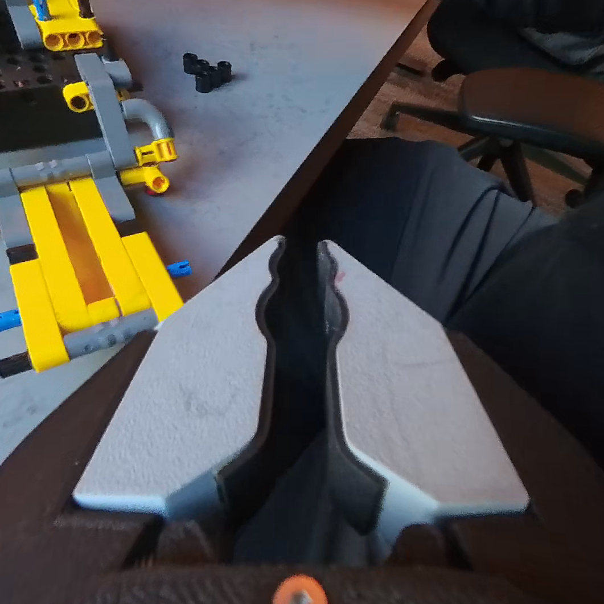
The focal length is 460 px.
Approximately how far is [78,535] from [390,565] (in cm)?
4.0

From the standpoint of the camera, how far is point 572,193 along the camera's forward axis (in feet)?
4.393

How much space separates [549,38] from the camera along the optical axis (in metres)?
0.824

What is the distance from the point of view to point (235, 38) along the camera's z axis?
269 millimetres

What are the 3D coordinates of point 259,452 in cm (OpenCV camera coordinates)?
(-0.7, 2.3, 7.2)

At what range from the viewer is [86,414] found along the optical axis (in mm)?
78

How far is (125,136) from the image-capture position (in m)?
0.165

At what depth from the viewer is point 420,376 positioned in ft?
0.277

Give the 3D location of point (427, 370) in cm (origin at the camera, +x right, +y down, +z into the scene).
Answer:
(2.3, 1.2, 8.6)

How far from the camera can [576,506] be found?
6.4 cm

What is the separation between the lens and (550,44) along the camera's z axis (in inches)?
32.51

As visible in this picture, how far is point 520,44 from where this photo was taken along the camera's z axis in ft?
2.874

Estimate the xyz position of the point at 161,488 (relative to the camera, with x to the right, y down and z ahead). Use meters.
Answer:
(-0.020, 0.026, 0.067)
